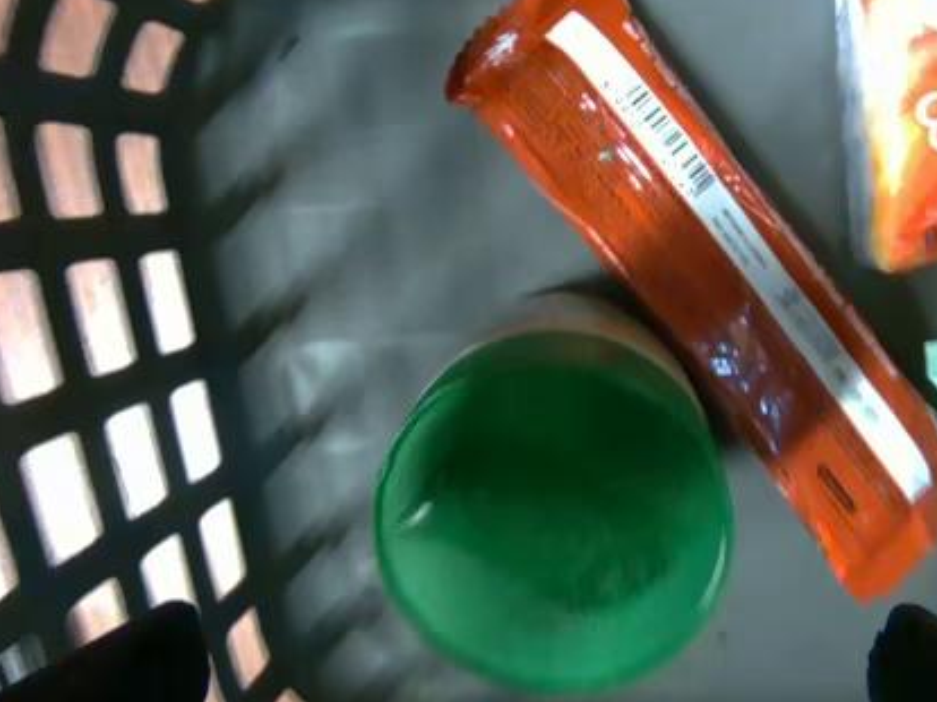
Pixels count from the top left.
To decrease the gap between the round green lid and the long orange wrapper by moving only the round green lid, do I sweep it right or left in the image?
Right
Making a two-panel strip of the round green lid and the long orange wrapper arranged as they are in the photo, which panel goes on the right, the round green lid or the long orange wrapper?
The long orange wrapper
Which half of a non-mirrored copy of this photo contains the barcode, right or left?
Right
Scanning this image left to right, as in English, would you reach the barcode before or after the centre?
After
